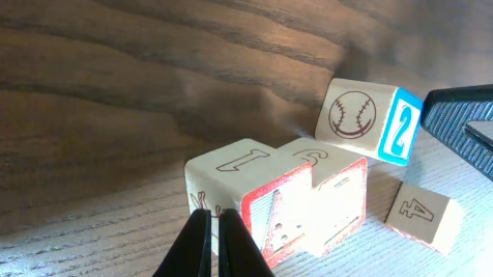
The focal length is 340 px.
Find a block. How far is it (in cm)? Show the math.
Location: (368, 125)
Edge pixels: (323, 105), (417, 131)
Apparent size = √((417 - 323)² + (131 - 105)²) = 98 px
Physical size ≈ 4.1 cm
Depth = focal length × physical size / apparent size = 340 × 4.1 / 98 = 14.2 cm
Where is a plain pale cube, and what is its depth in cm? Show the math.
Location: (336, 220)
Edge pixels: (318, 142), (344, 238)
Apparent size = √((344 - 318)² + (238 - 142)²) = 99 px
Physical size ≈ 3.7 cm
Depth = focal length × physical size / apparent size = 340 × 3.7 / 99 = 12.7 cm
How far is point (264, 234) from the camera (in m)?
0.098
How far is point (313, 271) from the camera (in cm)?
17.6
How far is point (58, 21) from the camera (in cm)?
8.4
